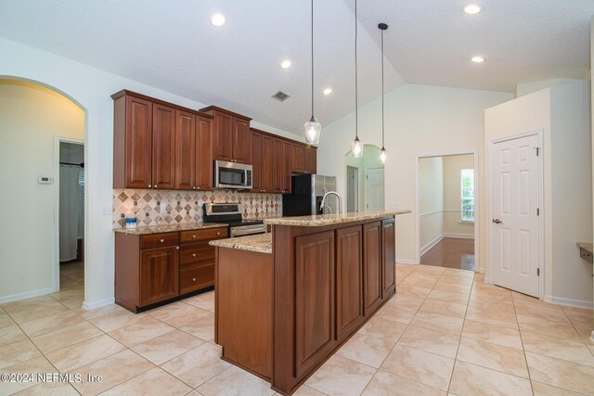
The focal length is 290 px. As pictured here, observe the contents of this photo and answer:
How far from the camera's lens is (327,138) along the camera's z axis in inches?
252

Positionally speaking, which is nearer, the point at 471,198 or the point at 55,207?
the point at 55,207

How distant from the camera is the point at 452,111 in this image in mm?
5035

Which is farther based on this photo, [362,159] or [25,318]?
[362,159]

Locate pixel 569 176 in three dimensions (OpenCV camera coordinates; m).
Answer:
(3.15, -0.25, 3.34)

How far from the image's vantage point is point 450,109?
5.05 metres

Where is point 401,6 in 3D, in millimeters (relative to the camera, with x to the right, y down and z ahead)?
(1070, -1959, 2959)

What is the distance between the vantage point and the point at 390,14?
3.14 meters

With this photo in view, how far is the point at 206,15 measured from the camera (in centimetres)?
286

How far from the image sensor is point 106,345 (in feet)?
7.89

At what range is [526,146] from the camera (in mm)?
3674

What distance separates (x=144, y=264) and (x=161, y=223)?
2.87ft

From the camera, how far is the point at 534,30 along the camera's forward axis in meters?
2.83

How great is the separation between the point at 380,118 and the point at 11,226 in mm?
5906

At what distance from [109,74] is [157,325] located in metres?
2.85

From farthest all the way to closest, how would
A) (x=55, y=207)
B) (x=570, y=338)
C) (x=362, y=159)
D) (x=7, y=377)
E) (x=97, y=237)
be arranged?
(x=362, y=159) → (x=55, y=207) → (x=97, y=237) → (x=570, y=338) → (x=7, y=377)

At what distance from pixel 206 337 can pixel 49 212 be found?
294 cm

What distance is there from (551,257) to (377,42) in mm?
3455

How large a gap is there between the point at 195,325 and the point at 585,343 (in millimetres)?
3428

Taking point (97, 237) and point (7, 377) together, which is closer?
point (7, 377)

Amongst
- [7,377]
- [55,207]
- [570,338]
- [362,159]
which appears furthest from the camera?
[362,159]

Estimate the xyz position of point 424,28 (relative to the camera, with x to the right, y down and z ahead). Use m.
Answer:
(1.42, -1.90, 3.22)

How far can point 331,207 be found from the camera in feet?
20.0
